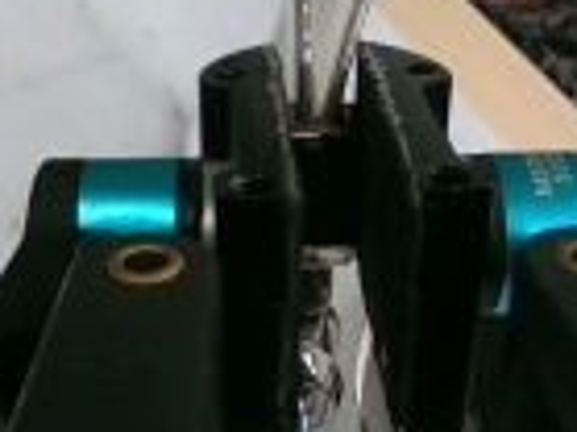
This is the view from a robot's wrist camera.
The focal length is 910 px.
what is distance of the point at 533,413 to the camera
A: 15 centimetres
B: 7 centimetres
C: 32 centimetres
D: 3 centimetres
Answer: B
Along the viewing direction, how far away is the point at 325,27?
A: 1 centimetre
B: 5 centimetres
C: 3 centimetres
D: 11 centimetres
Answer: D
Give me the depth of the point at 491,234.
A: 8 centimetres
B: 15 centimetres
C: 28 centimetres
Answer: A
